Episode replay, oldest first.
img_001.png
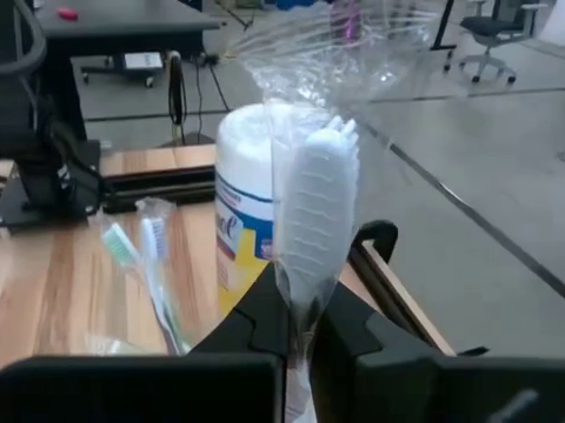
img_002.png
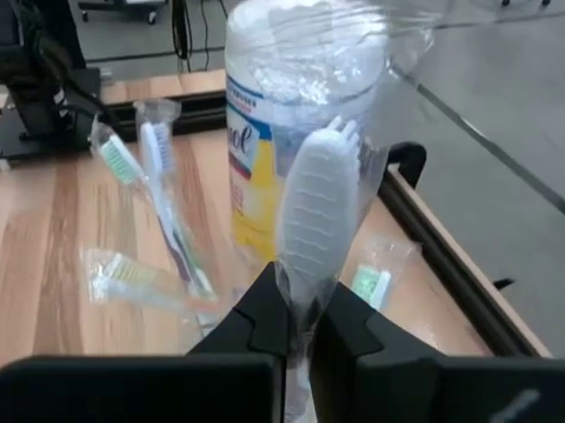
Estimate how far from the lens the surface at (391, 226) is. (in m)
Depth: 0.4m.
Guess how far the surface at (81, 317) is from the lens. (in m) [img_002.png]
Close to 0.3m.
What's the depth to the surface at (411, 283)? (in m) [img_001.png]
The depth is 1.7m.
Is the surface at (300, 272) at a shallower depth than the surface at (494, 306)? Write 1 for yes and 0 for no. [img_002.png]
1
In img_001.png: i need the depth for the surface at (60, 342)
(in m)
Maybe 0.4m.
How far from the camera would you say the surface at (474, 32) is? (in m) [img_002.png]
The surface at (474, 32) sits about 3.3m away.
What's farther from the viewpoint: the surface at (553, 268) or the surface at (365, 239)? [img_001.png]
The surface at (553, 268), by depth.
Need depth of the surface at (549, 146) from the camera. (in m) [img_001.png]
3.0m.
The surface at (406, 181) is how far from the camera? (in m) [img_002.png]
Around 0.5m.
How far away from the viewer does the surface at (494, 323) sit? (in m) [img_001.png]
It's 1.6m away.
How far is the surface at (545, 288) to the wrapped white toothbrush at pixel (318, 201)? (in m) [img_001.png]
About 2.0m, straight-line.
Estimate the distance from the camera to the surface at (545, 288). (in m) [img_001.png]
Around 1.7m.
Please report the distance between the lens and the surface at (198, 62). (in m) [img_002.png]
It's about 2.6m away.
